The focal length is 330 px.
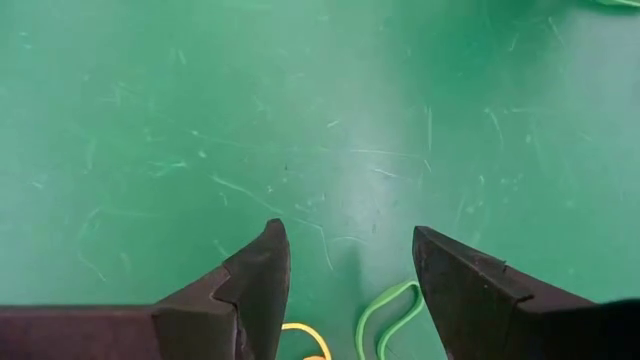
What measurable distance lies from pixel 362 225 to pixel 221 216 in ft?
0.22

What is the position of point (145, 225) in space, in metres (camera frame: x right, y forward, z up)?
(-0.082, 0.148, -0.021)

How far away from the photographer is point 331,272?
0.15 metres

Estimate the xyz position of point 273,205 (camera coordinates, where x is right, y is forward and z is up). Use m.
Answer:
(-0.025, 0.156, -0.012)

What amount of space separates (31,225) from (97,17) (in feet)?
0.35

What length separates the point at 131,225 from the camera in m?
0.15

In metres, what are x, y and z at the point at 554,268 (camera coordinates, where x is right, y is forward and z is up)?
(0.116, 0.163, -0.045)

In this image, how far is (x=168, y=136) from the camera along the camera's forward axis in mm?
158

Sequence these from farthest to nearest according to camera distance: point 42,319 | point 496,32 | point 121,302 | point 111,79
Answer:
point 496,32 → point 111,79 → point 121,302 → point 42,319

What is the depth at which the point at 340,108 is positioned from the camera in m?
0.17

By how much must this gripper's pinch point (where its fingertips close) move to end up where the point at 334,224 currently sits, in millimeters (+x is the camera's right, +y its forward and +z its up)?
(-6, 47, -3)

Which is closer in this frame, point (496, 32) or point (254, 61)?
point (254, 61)

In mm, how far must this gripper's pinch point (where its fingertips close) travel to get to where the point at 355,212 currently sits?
50

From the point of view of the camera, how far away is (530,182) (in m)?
0.17

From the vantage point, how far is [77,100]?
6.18 inches

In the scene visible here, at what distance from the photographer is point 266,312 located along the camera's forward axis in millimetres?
78

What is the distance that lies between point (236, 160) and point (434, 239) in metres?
0.10

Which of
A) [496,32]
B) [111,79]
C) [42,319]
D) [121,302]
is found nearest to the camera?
[42,319]

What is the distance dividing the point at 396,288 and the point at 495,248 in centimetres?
5.5

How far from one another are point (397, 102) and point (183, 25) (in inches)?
4.76

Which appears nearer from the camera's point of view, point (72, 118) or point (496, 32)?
point (72, 118)

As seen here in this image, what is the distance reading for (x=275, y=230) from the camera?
10.0 cm

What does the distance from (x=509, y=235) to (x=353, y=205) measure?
0.268 ft

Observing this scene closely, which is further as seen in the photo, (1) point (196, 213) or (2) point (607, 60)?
(2) point (607, 60)

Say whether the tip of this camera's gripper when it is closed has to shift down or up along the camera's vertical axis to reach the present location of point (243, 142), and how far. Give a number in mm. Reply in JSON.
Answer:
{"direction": "up", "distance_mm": 37}

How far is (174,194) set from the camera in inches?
5.98

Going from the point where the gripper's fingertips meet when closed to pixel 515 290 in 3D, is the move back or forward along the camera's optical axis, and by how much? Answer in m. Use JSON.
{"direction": "back", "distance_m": 0.045}
